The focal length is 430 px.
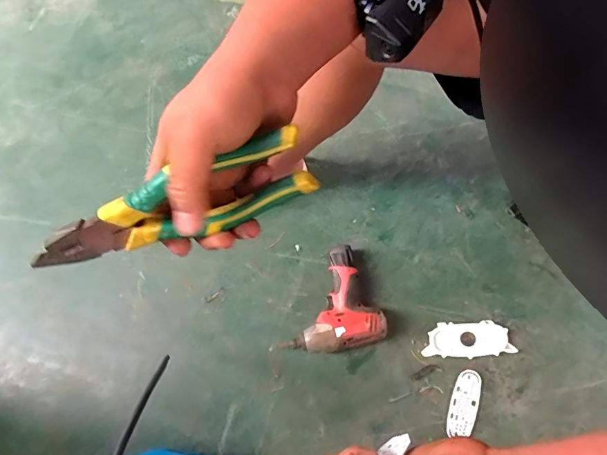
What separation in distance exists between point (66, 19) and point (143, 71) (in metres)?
0.245

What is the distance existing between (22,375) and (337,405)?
56.4cm

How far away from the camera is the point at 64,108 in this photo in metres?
0.932

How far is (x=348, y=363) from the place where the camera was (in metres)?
0.740

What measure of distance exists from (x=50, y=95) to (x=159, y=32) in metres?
0.284

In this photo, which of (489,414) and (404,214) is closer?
(489,414)

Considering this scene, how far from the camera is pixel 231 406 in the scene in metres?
0.730

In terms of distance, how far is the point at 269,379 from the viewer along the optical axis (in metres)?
0.739

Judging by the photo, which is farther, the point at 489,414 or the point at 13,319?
the point at 13,319

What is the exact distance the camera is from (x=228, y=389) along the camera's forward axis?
0.736 metres

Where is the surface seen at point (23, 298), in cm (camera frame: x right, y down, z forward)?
(-54.4, 13.8, 83.1)

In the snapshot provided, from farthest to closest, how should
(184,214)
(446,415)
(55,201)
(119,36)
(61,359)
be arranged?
1. (119,36)
2. (55,201)
3. (61,359)
4. (446,415)
5. (184,214)

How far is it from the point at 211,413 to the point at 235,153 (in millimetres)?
594

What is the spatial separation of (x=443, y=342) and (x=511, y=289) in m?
0.159

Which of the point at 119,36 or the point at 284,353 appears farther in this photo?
the point at 119,36

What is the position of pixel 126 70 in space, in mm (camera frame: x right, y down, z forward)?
(-404, -360, 979)

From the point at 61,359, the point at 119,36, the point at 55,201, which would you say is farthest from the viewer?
the point at 119,36

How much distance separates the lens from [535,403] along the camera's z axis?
27.56 inches

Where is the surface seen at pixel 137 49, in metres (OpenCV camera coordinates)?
(-0.389, -0.417, 1.003)

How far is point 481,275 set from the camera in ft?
2.532

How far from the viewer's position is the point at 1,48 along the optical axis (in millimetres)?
982

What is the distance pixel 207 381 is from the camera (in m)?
0.739

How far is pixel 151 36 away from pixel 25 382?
2.561 ft
